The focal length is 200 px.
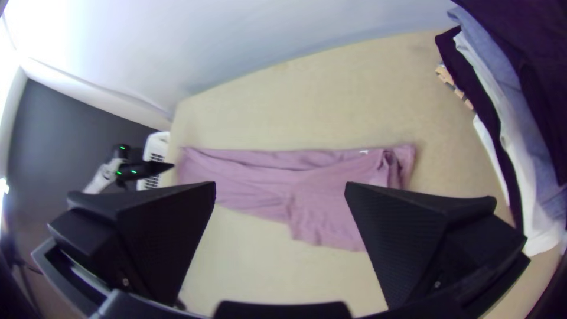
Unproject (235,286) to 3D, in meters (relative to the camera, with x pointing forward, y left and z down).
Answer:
(0.352, 0.107, 0.337)

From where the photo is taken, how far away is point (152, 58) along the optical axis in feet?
1.941

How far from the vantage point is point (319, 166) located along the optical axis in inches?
12.95

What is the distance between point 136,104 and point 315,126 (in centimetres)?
117.2

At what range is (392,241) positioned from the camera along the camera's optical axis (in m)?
0.061

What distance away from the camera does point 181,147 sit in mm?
679

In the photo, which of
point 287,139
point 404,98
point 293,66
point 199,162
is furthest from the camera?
point 199,162

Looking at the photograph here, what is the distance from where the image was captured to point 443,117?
0.223m

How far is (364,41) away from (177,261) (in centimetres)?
41.3

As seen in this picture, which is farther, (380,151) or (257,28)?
(257,28)

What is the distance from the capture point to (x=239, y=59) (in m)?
0.595

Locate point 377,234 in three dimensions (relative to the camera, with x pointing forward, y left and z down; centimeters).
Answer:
(7.2, -3.9, 4.2)

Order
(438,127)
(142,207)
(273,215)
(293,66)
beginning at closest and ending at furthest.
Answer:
(142,207) < (438,127) < (273,215) < (293,66)

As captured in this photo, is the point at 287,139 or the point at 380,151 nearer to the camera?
the point at 380,151

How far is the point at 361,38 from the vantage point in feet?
1.406

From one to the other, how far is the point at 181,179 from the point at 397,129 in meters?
0.649

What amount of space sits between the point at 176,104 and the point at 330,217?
1.027 m

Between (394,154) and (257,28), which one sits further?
(257,28)

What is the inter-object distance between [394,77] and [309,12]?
0.239m

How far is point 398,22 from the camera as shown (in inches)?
13.66

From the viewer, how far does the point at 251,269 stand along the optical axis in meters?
0.343

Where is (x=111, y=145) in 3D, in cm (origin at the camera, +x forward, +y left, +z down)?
(125.5, 145.5, 8.0)

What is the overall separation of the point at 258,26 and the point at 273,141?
11.46 inches
